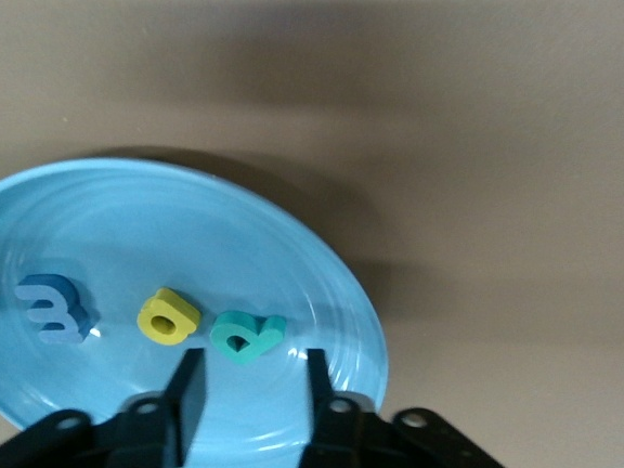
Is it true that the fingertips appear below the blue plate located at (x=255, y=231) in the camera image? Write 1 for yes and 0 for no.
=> 1
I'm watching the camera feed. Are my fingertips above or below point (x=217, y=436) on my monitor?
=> above
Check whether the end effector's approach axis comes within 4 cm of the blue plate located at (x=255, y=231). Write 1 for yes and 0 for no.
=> 0
